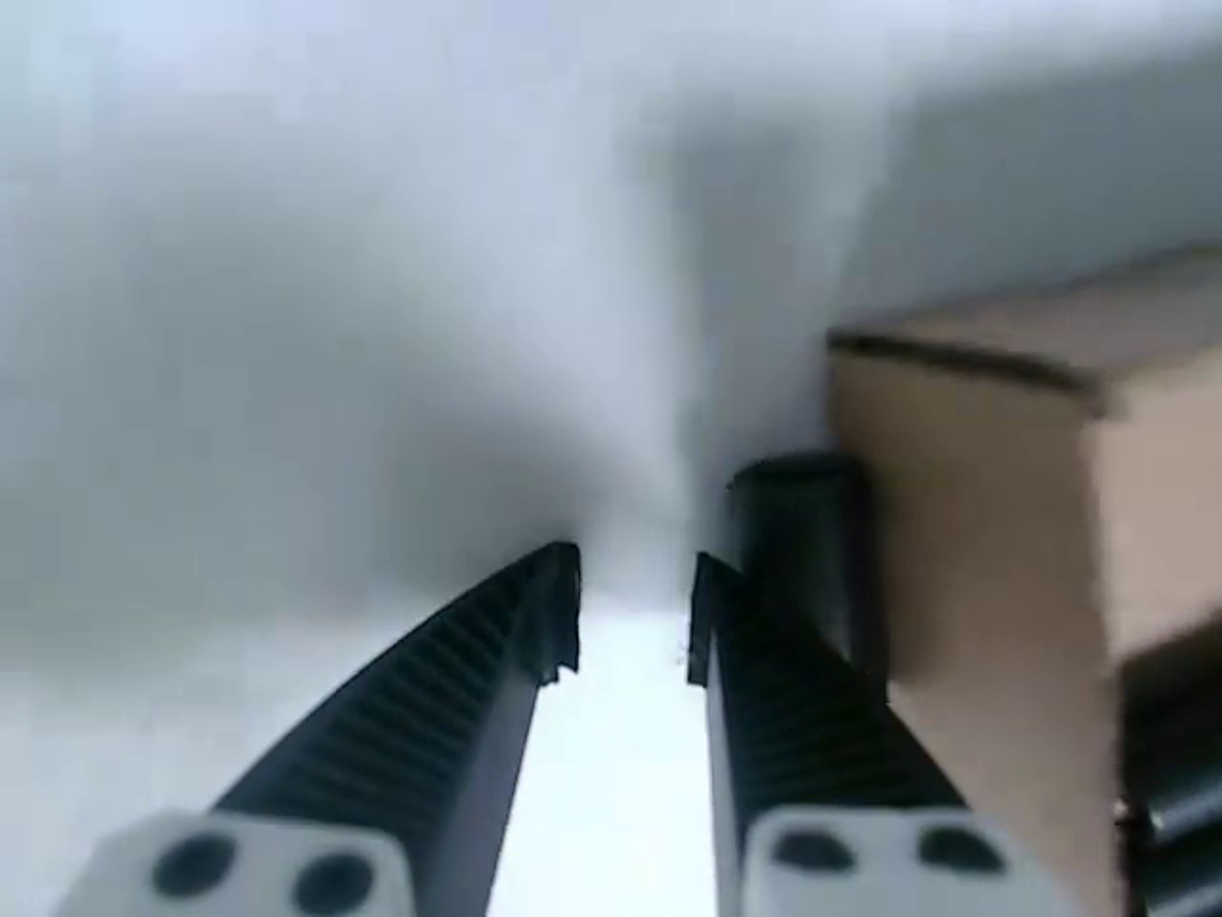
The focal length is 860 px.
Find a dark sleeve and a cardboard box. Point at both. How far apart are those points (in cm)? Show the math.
Dark sleeve: pixel (793, 545), depth ≈ 12.0 cm
Cardboard box: pixel (993, 497), depth ≈ 10.2 cm
Gap across the image ≈ 2.2 cm
Depth gap = 12.0 - 10.2 = 1.8 cm
Total distance = √(gap across the image² + depth gap²) = √(2.2² + 1.8²) = 2.8 cm
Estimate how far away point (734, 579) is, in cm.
12.2
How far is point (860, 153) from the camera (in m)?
0.112
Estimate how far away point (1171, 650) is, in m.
0.142
